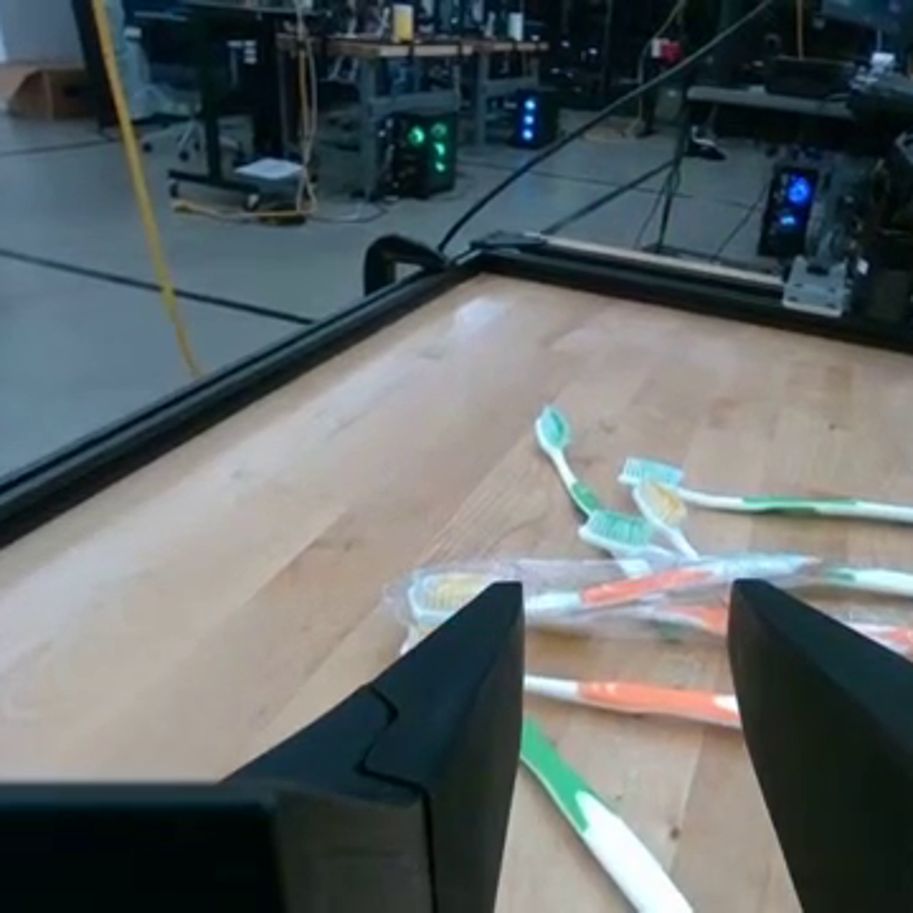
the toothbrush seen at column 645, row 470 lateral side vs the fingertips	Right.
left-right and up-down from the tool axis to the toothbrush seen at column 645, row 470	4.1 cm to the right, 9.5 cm down.
